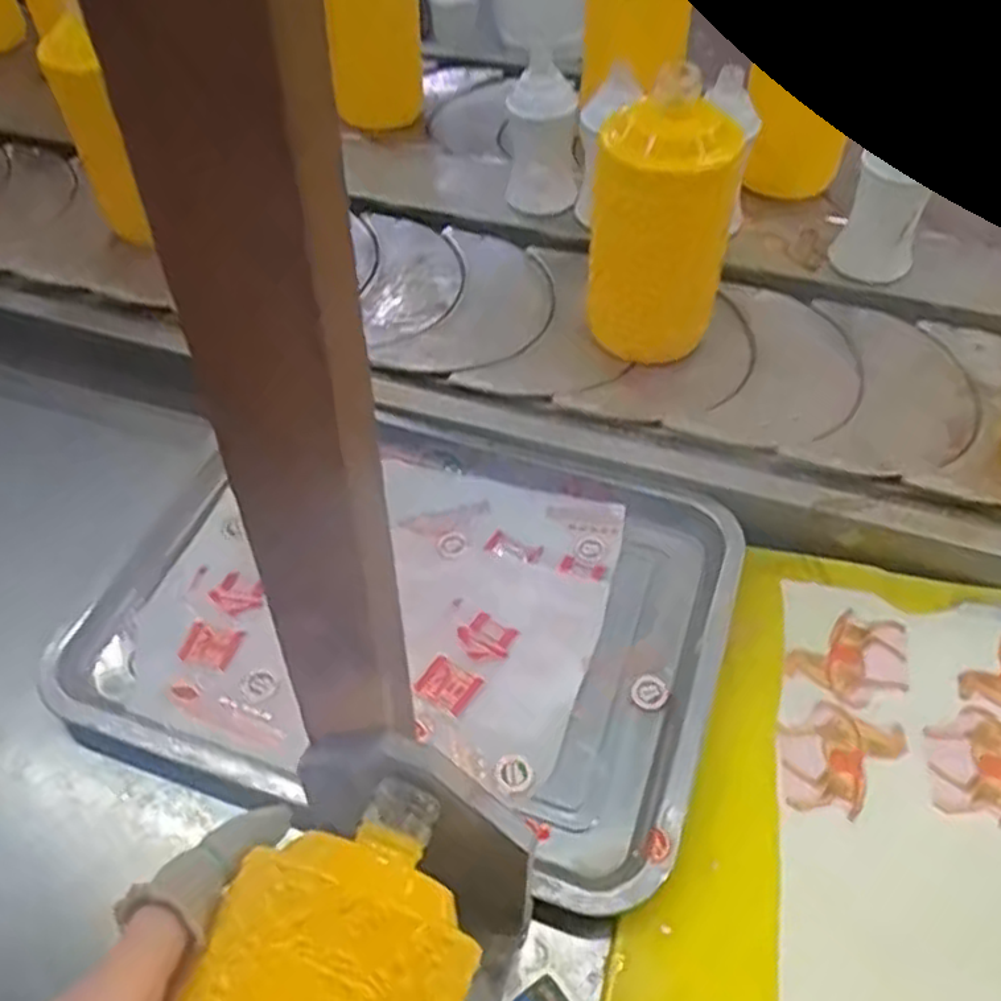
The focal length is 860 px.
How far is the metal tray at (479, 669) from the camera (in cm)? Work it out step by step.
Edge pixels: (43, 651), (674, 858)
Physical span ≈ 37.6 cm
Span in pixels = √((674 - 43)² + (858 - 651)²) = 664 px
Depth = focal length × physical span / span in pixels = 860 × 37.6 / 664 = 48.7 cm
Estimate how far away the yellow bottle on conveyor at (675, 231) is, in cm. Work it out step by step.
Edge pixels: (681, 63), (646, 365)
Physical span ≈ 20.2 cm
Span in pixels = √((681 - 646)² + (365 - 63)²) = 304 px
Depth = focal length × physical span / span in pixels = 860 × 20.2 / 304 = 57.1 cm
